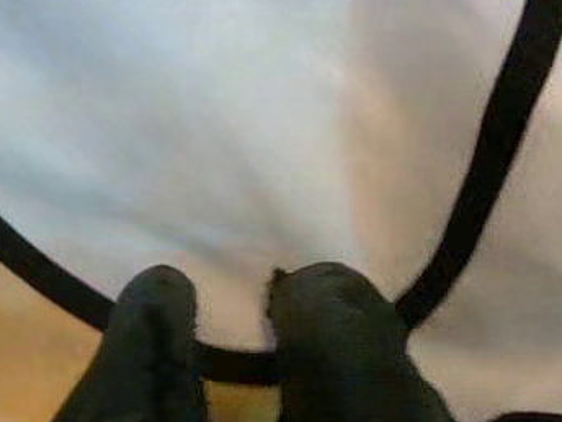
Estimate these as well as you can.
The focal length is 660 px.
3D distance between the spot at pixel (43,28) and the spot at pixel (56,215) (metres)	0.032
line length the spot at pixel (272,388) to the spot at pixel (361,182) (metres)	0.037
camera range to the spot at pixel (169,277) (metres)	0.098
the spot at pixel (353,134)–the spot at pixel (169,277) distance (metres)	0.037
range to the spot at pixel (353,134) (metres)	0.106
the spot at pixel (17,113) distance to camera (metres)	0.109
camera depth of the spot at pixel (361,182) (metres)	0.107
